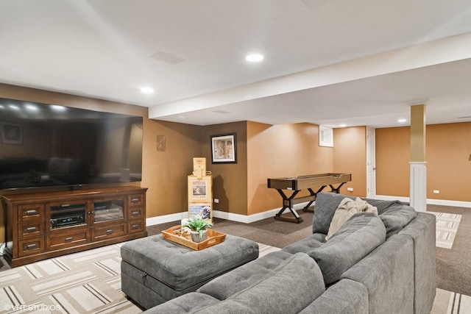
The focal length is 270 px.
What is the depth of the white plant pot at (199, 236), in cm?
246.1
